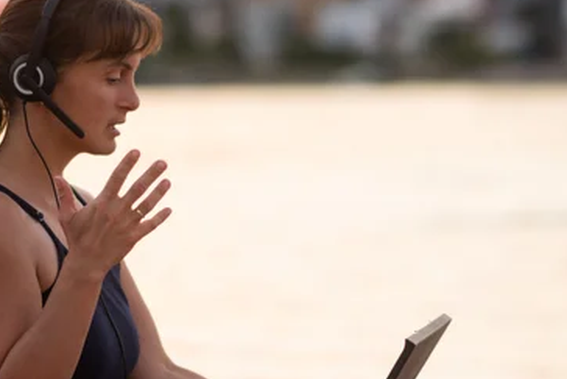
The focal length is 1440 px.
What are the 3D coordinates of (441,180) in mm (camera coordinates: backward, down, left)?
(-33122, -216, -3650)

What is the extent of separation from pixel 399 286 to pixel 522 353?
4567 mm

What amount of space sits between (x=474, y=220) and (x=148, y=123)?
39.7 meters

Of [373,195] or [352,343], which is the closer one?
[352,343]

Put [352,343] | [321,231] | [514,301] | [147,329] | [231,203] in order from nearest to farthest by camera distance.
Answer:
[147,329]
[352,343]
[514,301]
[321,231]
[231,203]

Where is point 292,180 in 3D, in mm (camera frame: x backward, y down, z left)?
(-34032, -220, -204)

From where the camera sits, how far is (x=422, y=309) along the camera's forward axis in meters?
14.0

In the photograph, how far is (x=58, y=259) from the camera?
10.0 feet

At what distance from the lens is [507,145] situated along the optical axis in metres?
44.4

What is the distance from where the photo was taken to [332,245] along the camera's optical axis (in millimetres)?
20598

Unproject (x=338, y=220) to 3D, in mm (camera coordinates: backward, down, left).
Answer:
(-24479, 531, -943)

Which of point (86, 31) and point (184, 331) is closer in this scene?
point (86, 31)

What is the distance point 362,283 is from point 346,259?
8.40ft

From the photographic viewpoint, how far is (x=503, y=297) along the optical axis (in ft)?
48.5

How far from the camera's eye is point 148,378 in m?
3.50

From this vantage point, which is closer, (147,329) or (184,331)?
(147,329)

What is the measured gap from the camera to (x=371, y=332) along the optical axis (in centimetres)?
1238

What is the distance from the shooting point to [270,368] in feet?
34.8

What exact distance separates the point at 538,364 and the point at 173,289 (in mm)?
5542

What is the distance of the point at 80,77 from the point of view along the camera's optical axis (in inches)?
122

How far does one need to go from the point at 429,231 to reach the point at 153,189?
780 inches

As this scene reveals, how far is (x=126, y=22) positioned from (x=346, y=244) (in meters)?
17.7

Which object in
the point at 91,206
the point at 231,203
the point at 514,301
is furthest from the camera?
the point at 231,203
